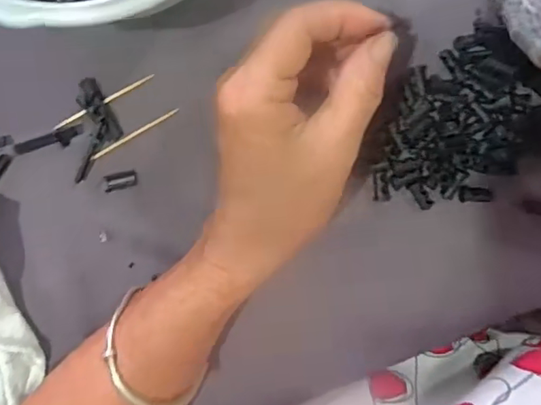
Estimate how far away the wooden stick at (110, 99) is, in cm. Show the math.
Edge pixels: (54, 129), (152, 75)
Actual size ≈ 6.1 cm
Size in pixels = √((152 - 54)² + (129 - 75)²) = 112 px
Focal length ≈ 540 px
Depth = focal length × actual size / size in pixels = 540 × 6.1 / 112 = 29.4 cm
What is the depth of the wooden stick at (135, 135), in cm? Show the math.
Edge pixels: (93, 158), (178, 110)
Actual size ≈ 5.2 cm
Size in pixels = √((178 - 93)² + (158 - 110)²) = 98 px
Depth = focal length × actual size / size in pixels = 540 × 5.2 / 98 = 28.7 cm
